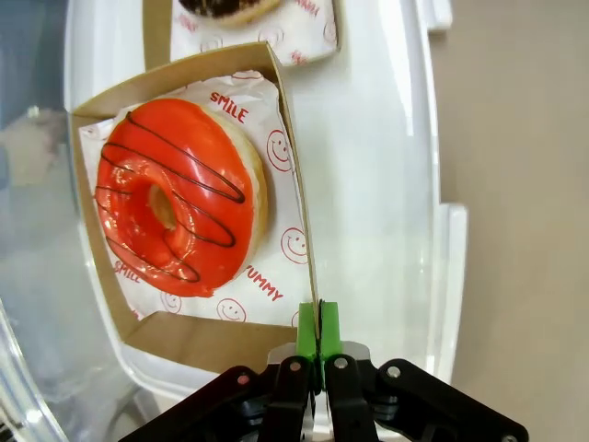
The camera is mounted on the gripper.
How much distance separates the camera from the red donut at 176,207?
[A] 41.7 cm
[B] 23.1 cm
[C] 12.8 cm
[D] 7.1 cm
[C]
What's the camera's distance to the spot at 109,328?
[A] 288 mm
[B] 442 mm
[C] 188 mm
[A]
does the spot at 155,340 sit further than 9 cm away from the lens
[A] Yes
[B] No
[A]
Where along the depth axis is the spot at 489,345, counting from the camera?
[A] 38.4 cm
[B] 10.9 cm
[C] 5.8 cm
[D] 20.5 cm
[D]
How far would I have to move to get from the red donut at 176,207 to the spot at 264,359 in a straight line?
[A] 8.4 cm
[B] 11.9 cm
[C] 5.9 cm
[A]
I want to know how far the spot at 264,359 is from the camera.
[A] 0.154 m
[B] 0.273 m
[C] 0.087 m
[A]
